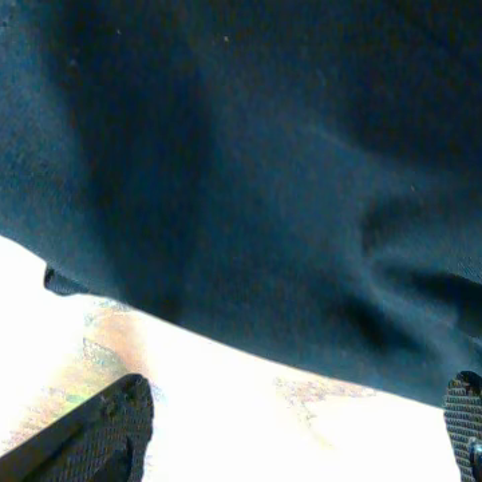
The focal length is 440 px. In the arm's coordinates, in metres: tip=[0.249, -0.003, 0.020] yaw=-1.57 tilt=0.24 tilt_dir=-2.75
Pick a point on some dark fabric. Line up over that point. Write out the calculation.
Dark fabric: pixel (394, 188)
Where the gripper would land: (286, 287)
Offset right in the picture ≈ 0.027 m
Offset up in the picture ≈ 0.030 m
Picture right, in the arm's axes = (cos(yaw), sin(yaw)) = (cos(-1.57), sin(-1.57)) = (0.001, -1.000)
Picture up, in the arm's axes = (-sin(yaw), cos(yaw)) = (1.000, 0.001)
Move = offset right × picture right + offset up × picture up = 0.027 × (0.001, -1.000) + 0.030 × (1.000, 0.001) = (0.030, -0.027) m
Target = tip + move = (0.249, -0.003) + (0.030, -0.027) = (0.279, -0.030) m
Length of the move = √(0.030² + (-0.027)²) = 0.040 m
Lined up before moving (within 0.02 m)? 0.040 ≥ 0.02, so no
